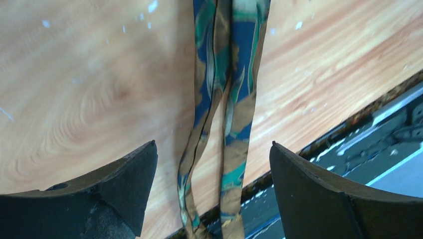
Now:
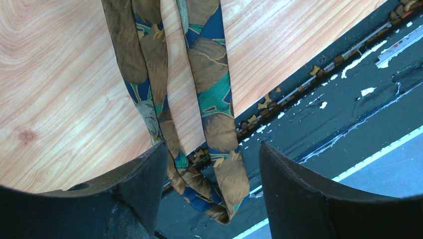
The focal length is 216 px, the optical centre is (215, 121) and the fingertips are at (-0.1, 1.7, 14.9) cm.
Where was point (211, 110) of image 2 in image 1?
[229, 185]
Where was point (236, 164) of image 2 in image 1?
[238, 223]
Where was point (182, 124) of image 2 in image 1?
[200, 195]
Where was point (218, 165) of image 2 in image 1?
[226, 225]
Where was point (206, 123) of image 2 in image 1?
[223, 194]
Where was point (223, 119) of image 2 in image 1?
[235, 191]
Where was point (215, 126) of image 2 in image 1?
[229, 196]
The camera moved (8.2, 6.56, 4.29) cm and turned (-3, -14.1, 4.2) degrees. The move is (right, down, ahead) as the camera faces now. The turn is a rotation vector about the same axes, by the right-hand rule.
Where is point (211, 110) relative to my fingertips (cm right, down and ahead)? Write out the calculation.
Match in image 1: (229, 185)
Lens distortion: small
Corrected for the turn = (229, 185) rotated by (3, 14.1, -4.2) degrees = (288, 172)
Shift in x = 288 - 211 = 77 px
Pixels from centre = 288 - 215 = 73 px
Depth = (focal length * move right - pixels from centre * move ahead) / shift = (216 * 8.2 - 73 * 4.29) / 77 = (1771.2 - 313.17) / 77 = 1458.03 / 77 = 18.9 cm
Right of the camera = (x - centre x) * depth / focal length = (211 - 215) * 18.9 / 216 = -0.3 cm
Down from the camera = (y - centre y) * depth / focal length = (110 - 121) * 18.9 / 216 = -1.0 cm
From the fingertips = (right, down, depth) - fingertips = (-0.3, -1.0, 18.9) - (-0.1, 1.7, 14.9) = (-0.2, -2.7, 4.0) cm
If I closed now, would that point be between the fingertips? no
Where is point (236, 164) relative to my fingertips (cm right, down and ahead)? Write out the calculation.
Match in image 1: (238, 223)
Lens distortion: small
Corrected for the turn = (238, 223) rotated by (3, 14.1, -4.2) degrees = (301, 211)
Shift in x = 301 - 236 = 65 px
Pixels from centre = 301 - 215 = 86 px
Depth = (focal length * move right - pixels from centre * move ahead) / shift = (216 * 8.2 - 86 * 4.29) / 65 = (1771.2 - 368.94) / 65 = 1402.26 / 65 = 21.6 cm
Right of the camera = (x - centre x) * depth / focal length = (236 - 215) * 21.6 / 216 = 2.1 cm
Down from the camera = (y - centre y) * depth / focal length = (164 - 121) * 21.6 / 216 = 4.3 cm
From the fingertips = (right, down, depth) - fingertips = (2.1, 4.3, 21.6) - (-0.1, 1.7, 14.9) = (2.2, 2.6, 6.7) cm
If I closed now, would that point be between the fingertips? no
